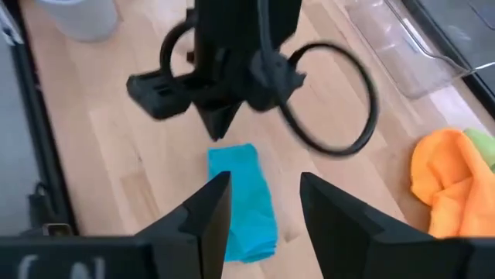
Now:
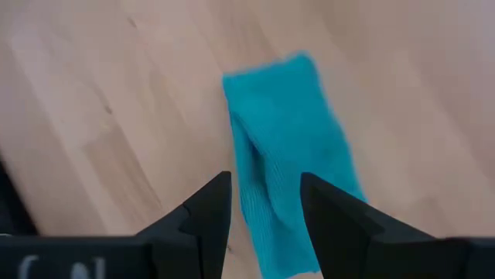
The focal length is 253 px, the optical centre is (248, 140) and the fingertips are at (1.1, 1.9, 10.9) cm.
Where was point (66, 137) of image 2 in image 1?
[112, 171]
